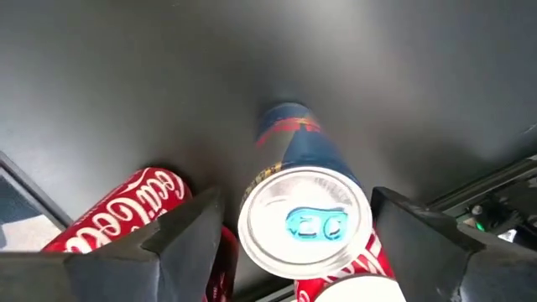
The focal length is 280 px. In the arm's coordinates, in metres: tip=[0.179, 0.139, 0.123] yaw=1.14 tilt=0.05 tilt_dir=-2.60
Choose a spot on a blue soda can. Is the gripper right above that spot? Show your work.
Blue soda can: at (306, 221)
Spot straight below the gripper: (298, 198)
Gap right in the image ~ 0.003 m
Gap up in the image ~ -0.006 m
Image right, in the arm's axes = (cos(yaw), sin(yaw)) = (cos(1.14), sin(1.14)) = (0.418, 0.909)
Image up, in the arm's axes = (-sin(yaw), cos(yaw)) = (-0.909, 0.418)
Move = gap right * image right + gap up * image up = 0.003 * (0.418, 0.909) + (-0.006) * (-0.909, 0.418) = (0.007, 0.000) m
Goal = tip + move = (0.179, 0.139) + (0.007, 0.000) = (0.186, 0.139) m
Distance to move = sqrt(0.007**2 + 0.000**2) = 0.007 m
Lined up (within 0.02 m)? 0.007 < 0.02, so yes
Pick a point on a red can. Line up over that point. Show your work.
Red can: at (153, 191)
Spot straight below the gripper: (298, 198)
Gap right in the image ~ -0.101 m
Gap up in the image ~ -0.040 m, ignoring height (the point only appears above the landing spot because of the viewpoint)
Image right, in the arm's axes = (cos(yaw), sin(yaw)) = (cos(1.14), sin(1.14)) = (0.418, 0.909)
Image up, in the arm's axes = (-sin(yaw), cos(yaw)) = (-0.909, 0.418)
Move = gap right * image right + gap up * image up = -0.101 * (0.418, 0.909) + (-0.040) * (-0.909, 0.418) = (-0.006, -0.109) m
Goal = tip + move = (0.179, 0.139) + (-0.006, -0.109) = (0.173, 0.030) m
Distance to move = sqrt((-0.006)**2 + (-0.109)**2) = 0.109 m
Already lined up (within 0.02 m)? 0.109 >= 0.02, so no
